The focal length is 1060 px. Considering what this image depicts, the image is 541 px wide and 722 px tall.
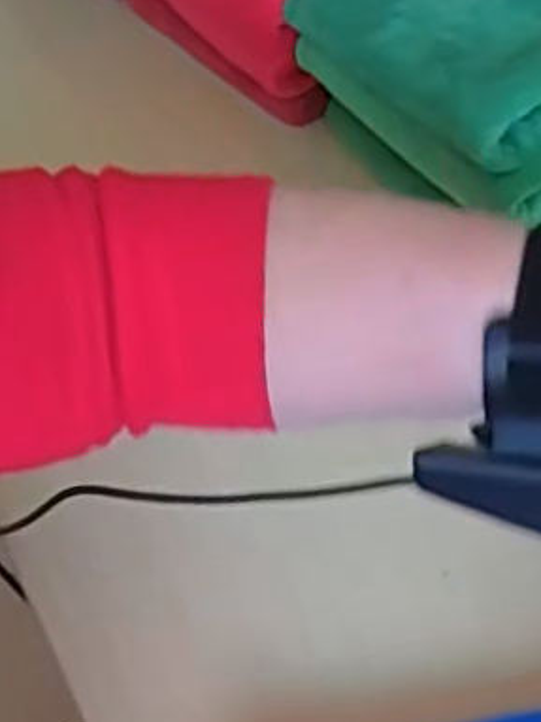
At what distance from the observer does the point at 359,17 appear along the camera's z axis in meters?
0.473

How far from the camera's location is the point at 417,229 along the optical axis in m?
0.291

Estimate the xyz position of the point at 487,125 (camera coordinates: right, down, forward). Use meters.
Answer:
(0.086, -0.093, 0.412)

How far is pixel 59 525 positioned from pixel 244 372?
15.2 cm

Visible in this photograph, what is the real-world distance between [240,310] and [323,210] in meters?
0.037

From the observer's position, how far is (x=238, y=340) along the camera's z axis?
30.2 cm

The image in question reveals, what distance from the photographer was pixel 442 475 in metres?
0.330

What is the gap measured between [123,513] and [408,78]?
0.213m

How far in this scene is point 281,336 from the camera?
0.299 meters

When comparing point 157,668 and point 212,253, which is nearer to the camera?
point 212,253

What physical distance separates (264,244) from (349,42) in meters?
0.208

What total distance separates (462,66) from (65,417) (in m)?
0.235

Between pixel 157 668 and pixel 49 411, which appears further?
pixel 157 668

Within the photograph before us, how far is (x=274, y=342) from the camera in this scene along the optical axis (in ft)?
0.984

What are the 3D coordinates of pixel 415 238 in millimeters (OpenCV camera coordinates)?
(40, -34, 290)

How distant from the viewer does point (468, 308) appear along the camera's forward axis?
0.286m

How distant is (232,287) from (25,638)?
287 millimetres

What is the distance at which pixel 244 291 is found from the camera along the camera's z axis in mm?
299

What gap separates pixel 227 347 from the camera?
0.994ft

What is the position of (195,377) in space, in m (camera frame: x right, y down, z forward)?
(-0.022, 0.005, 0.308)
